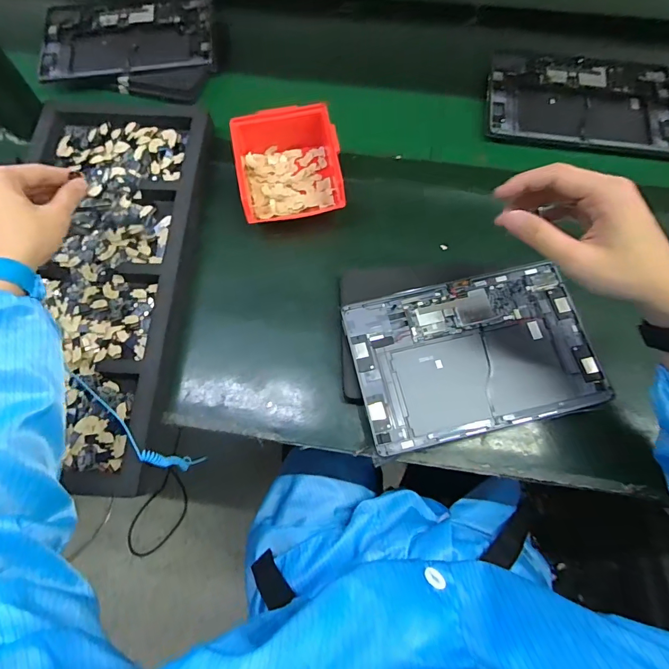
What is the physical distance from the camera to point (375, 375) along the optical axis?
0.441m

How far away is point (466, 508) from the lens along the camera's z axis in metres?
0.523

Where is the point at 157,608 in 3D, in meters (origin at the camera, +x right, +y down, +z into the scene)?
(-0.409, 0.633, 0.952)

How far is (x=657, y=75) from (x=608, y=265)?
0.502 metres

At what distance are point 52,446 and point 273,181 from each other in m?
0.391

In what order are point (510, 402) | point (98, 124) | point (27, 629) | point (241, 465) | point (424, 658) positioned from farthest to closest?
point (241, 465) → point (98, 124) → point (510, 402) → point (424, 658) → point (27, 629)

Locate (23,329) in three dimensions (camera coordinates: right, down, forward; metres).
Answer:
(-0.247, -0.004, 0.328)

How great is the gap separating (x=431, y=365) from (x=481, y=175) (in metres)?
0.290

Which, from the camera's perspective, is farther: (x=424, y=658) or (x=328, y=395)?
(x=328, y=395)

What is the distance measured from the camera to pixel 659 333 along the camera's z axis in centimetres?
32.8

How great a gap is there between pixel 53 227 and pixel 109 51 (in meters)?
0.415

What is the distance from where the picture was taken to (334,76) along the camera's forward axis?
941mm

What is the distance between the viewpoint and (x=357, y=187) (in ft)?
1.828

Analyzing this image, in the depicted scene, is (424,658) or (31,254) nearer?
(424,658)

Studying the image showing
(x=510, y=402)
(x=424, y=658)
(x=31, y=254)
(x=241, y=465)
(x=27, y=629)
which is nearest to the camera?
(x=27, y=629)

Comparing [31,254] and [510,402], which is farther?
[510,402]

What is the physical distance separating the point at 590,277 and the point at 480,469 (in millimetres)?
222

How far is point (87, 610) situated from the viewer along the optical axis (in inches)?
11.53

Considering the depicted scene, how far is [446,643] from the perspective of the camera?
30.5cm

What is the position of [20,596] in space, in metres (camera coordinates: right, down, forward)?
(-0.196, 0.163, 0.258)

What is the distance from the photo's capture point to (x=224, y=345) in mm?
492

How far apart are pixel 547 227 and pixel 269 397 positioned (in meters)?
0.321

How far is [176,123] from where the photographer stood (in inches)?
22.03
